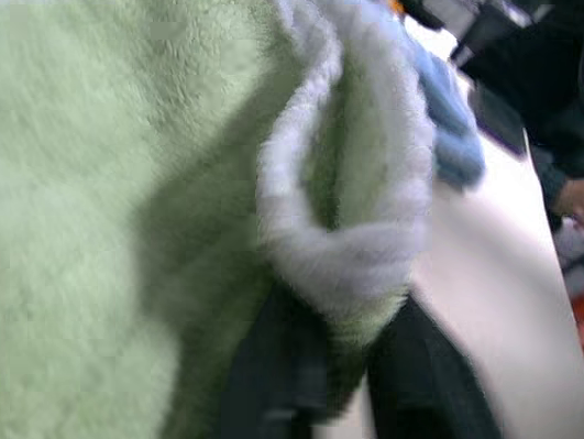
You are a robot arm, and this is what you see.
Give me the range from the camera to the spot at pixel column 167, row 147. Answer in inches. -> Approx. 3.9 inches.
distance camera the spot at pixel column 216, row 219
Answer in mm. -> Approx. 88 millimeters.
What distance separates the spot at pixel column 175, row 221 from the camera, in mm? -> Approx. 88 millimeters.
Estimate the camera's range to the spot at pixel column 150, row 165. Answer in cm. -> Approx. 9.6 centimeters.
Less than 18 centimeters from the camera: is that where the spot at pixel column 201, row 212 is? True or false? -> True.
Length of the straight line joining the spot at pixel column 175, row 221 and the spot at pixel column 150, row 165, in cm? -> Approx. 1.7 centimeters.
